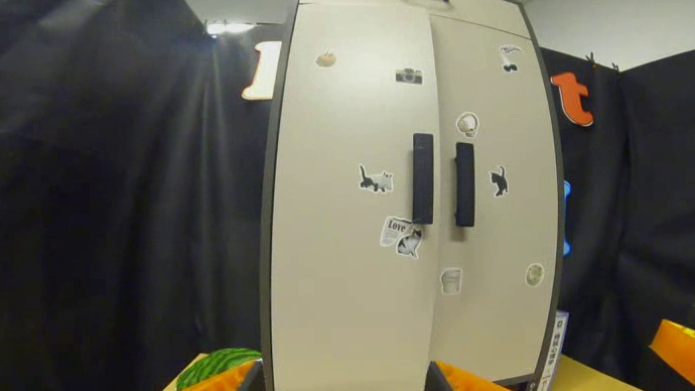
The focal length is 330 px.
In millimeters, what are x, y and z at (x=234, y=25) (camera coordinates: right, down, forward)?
(-477, -841, 1143)

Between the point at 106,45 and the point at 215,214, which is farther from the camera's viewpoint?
the point at 215,214

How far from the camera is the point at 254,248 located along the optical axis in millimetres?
1060

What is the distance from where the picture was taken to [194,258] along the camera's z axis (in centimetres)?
97.9

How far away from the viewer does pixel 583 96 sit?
99.0 cm

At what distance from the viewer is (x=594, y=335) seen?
2.869 ft

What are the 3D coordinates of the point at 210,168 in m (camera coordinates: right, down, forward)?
(-0.482, -0.115, 1.059)

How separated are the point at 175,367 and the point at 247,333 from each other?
1.051 ft

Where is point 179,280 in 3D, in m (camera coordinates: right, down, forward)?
(-0.532, 0.294, 0.884)

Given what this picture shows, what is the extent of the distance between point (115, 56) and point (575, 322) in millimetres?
1714

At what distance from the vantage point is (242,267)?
105.0 centimetres

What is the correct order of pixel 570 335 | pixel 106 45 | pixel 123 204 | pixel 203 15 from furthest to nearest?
pixel 203 15, pixel 570 335, pixel 123 204, pixel 106 45

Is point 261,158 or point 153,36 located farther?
point 261,158

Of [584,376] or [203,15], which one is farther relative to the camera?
[203,15]

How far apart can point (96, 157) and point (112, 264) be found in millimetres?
286

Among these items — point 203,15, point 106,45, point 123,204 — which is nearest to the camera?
point 106,45

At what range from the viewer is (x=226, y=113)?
110.7cm

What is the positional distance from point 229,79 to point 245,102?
0.15m

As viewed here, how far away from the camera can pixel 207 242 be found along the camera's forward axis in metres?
1.03

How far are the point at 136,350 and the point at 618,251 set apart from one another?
5.422ft

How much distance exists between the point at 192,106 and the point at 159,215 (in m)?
0.47

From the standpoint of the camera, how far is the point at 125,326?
606mm

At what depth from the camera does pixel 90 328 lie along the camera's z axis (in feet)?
1.54
